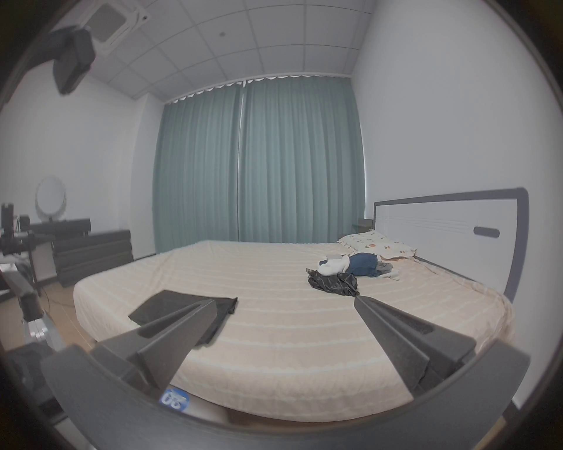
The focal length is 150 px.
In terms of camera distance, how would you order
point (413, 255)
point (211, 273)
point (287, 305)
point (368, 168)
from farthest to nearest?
point (368, 168)
point (413, 255)
point (211, 273)
point (287, 305)

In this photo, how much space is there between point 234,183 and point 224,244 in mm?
878

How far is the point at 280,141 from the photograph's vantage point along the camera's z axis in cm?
187.9

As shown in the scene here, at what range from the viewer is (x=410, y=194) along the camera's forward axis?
3.147 feet

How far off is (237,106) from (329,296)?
258.2 centimetres

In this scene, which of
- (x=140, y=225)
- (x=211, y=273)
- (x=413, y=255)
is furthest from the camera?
(x=140, y=225)

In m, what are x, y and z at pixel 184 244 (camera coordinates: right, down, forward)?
(-1.521, 0.300, 2.133)

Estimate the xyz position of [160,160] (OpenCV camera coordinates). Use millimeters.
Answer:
(-2049, -1111, 2051)

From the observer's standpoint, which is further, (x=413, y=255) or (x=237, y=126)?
(x=237, y=126)

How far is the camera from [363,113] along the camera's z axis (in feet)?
5.19

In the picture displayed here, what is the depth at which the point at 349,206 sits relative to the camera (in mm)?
1894

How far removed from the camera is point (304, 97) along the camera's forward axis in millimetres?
1784

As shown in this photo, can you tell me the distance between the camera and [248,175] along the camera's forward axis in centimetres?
196.1

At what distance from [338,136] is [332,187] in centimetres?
70.8

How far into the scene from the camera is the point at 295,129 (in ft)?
6.05

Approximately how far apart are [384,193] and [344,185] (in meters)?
0.59

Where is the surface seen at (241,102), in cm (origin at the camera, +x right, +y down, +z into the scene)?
(-58.8, -184.5, 185.7)

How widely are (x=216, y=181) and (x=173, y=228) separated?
1.06 metres

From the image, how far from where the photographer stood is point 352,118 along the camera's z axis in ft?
5.71

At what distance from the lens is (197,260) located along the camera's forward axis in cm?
98.8

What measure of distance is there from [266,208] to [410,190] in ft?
5.18

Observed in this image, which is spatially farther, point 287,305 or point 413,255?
point 413,255

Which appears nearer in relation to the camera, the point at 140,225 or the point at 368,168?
the point at 368,168
